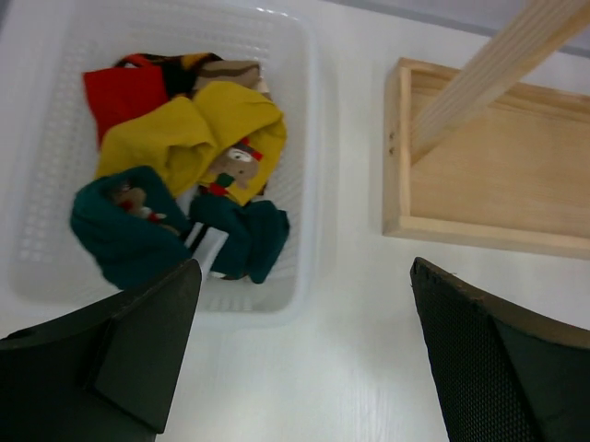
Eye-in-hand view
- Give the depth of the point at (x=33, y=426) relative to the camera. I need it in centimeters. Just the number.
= 6.5
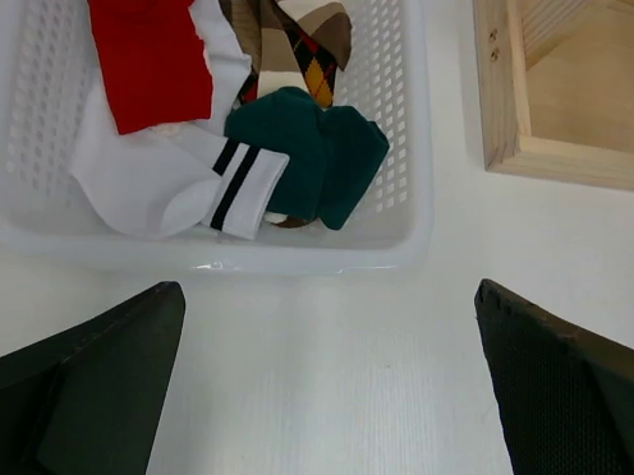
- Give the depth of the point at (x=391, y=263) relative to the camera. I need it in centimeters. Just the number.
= 30.7
